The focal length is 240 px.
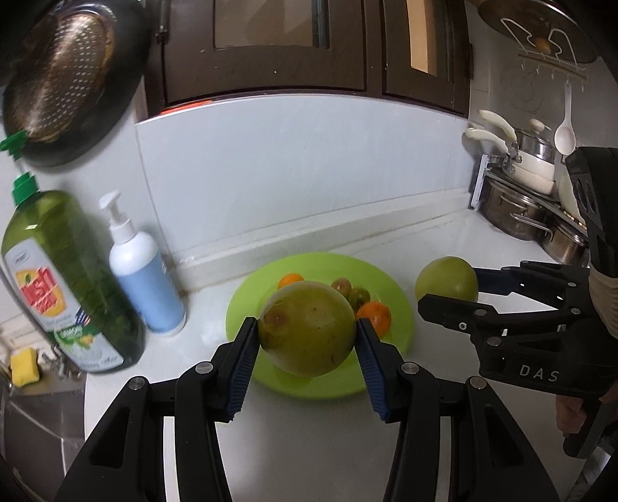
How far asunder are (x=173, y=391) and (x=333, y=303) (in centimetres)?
7.6

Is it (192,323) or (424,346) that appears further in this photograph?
(192,323)

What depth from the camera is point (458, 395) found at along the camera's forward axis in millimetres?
60

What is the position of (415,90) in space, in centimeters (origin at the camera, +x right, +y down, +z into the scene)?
(23.1, -35.2, 39.8)

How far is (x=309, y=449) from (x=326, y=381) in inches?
2.72

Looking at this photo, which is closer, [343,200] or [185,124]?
[185,124]

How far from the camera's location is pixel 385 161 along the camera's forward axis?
38.3 cm

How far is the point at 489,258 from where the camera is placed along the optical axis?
1.242 feet

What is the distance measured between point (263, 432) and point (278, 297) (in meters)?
0.158

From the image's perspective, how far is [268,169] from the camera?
30.6 centimetres

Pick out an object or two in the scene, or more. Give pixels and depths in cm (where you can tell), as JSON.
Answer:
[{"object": "white-and-blue pump bottle", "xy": [144, 270], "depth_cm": 19.8}, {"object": "large yellow-green round fruit", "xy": [308, 328], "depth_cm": 9.5}, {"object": "green dish-soap bottle", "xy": [68, 278]}, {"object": "lime-green plate", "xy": [399, 297], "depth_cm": 28.3}]

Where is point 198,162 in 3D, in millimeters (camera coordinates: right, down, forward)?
(-135, -110, 256)

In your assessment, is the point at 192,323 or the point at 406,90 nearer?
the point at 192,323

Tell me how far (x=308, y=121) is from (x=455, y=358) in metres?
0.353

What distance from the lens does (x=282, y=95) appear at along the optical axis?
0.259 meters

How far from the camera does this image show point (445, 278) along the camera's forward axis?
0.452ft

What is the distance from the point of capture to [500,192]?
0.441 meters

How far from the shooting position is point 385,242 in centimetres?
42.5
